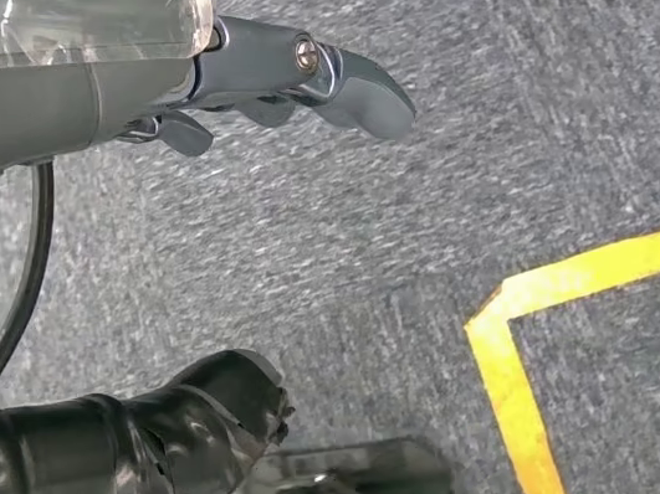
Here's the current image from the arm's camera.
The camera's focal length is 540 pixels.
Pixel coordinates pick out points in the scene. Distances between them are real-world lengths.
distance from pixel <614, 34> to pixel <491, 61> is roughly 133 millimetres
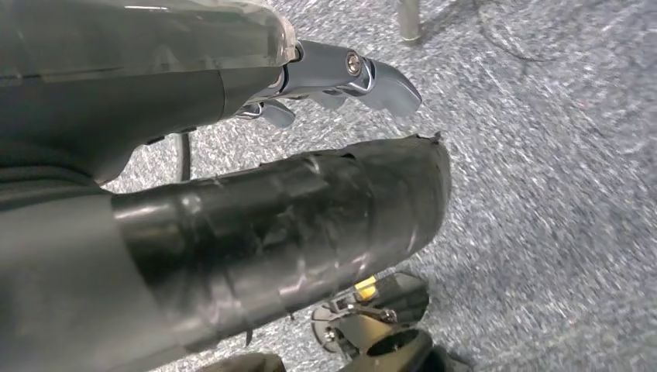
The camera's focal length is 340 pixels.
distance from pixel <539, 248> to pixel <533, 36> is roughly 400 millimetres
